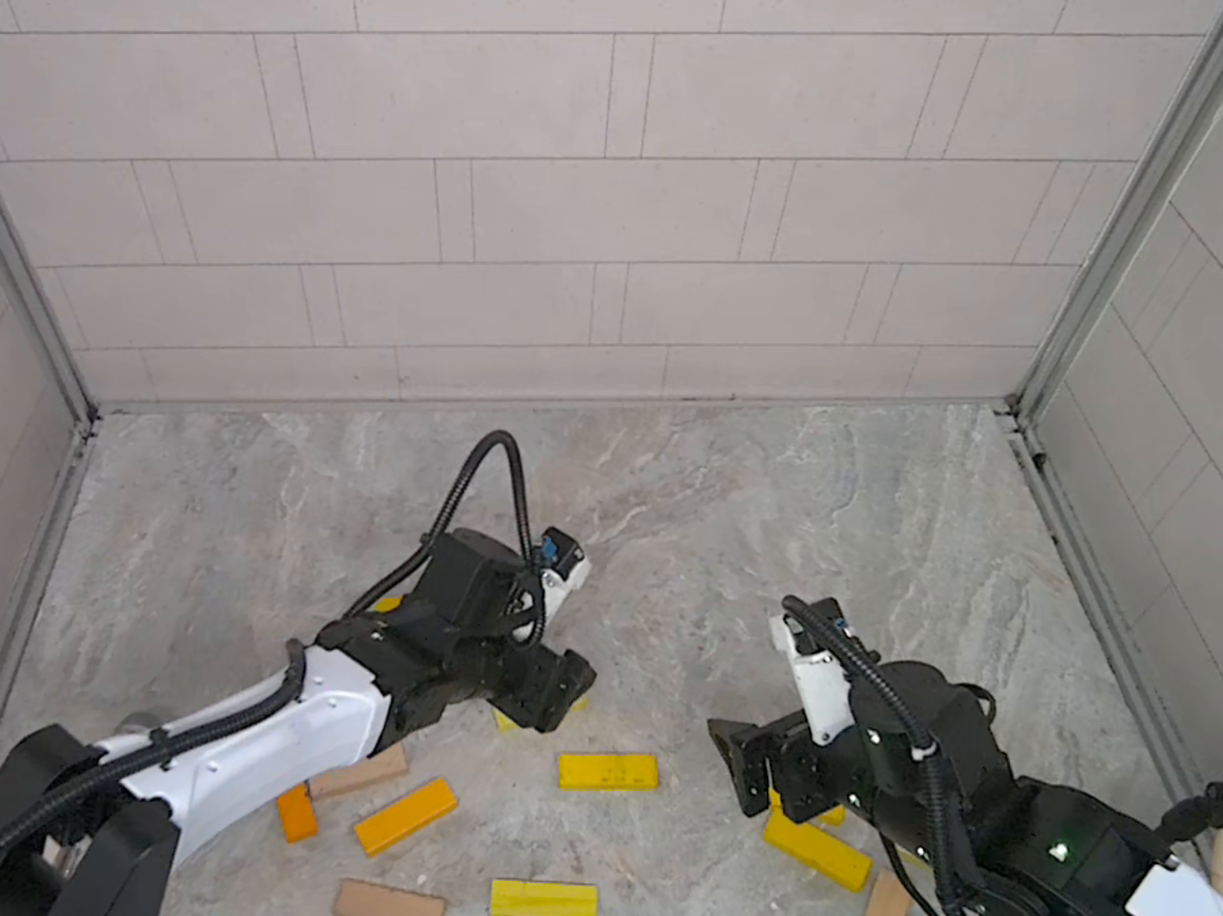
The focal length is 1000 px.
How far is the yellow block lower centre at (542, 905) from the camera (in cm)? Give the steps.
Opposite edges: (486, 905), (599, 905)
Actual size ~ 9.6 cm
Size in pixels = 599 - 486 = 113 px
Distance from the camera = focal length * actual size / size in pixels = 1000 * 9.6 / 113 = 85.0 cm
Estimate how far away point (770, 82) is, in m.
0.950
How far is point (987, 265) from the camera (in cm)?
112.1
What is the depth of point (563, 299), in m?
1.148
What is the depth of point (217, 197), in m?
1.041
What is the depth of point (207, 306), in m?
1.148
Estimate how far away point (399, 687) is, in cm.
61.9
